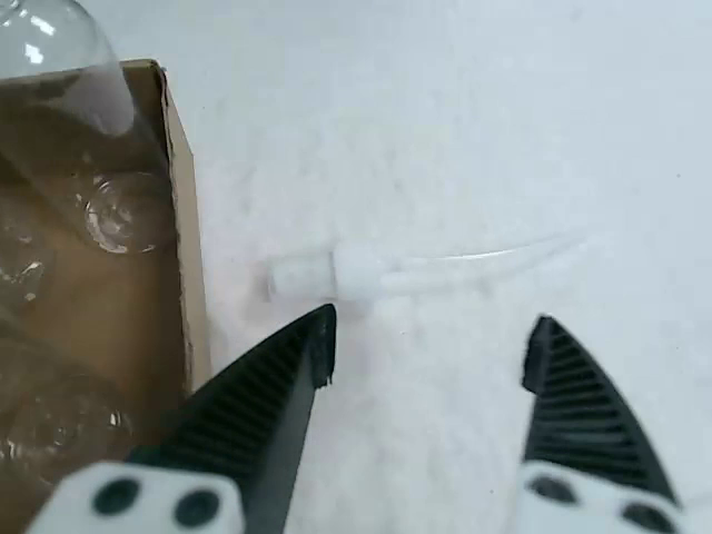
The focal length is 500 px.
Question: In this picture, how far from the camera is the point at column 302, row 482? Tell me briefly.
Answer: Looks like 17.8 centimetres.

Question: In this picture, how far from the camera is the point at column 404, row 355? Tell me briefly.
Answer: About 20.1 centimetres from the camera.

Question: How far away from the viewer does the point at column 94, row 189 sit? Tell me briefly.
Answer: 21.6 centimetres, roughly.

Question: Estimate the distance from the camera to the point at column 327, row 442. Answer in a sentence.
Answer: It's about 18.4 centimetres away.

